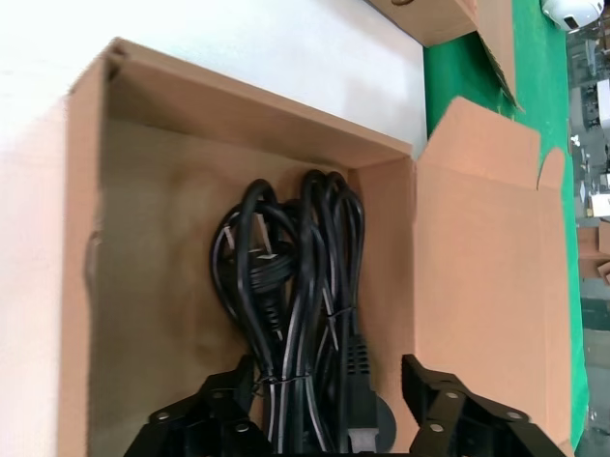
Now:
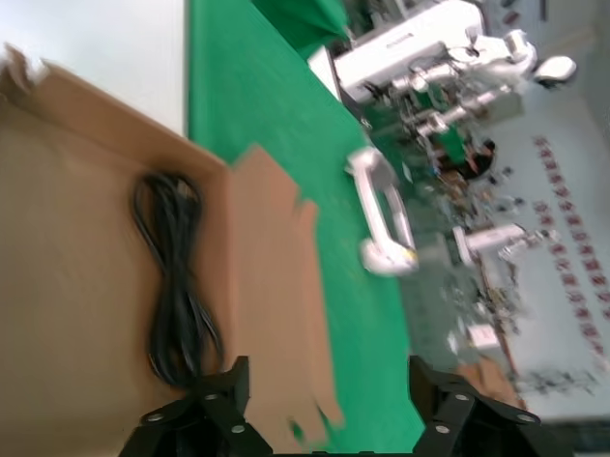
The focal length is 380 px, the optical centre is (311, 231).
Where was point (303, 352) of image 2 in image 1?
[498, 40]
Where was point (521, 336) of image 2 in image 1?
out of view
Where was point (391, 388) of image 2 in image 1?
[552, 135]
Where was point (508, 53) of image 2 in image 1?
out of view
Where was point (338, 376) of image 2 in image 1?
[518, 88]
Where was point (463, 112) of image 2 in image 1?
out of view
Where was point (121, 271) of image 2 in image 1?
out of view
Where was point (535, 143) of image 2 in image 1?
out of view
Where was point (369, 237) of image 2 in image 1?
out of view
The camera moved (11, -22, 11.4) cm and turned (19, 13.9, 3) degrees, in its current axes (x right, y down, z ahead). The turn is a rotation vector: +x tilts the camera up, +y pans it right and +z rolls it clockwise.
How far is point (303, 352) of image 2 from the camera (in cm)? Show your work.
Match in image 1: (498, 40)
Lens distortion: small
Corrected for the turn = (498, 40) rotated by (-19, -13.9, -3) degrees = (376, 183)
Shift in y = 183 − 352 = -169 px
Pixels from centre = 183 − 231 = -48 px
Depth = (focal length × move down − pixels from centre × move ahead) / shift = (380 × (-22) − (-48) × 11.4) / (-169) = (-8360 − (-547.2)) / (-169) = -7812.8 / (-169) = 46.2 cm
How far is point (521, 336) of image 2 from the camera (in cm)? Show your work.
Match in image 1: out of view, so can't triangulate
Estimated depth ≈ 577.4 cm
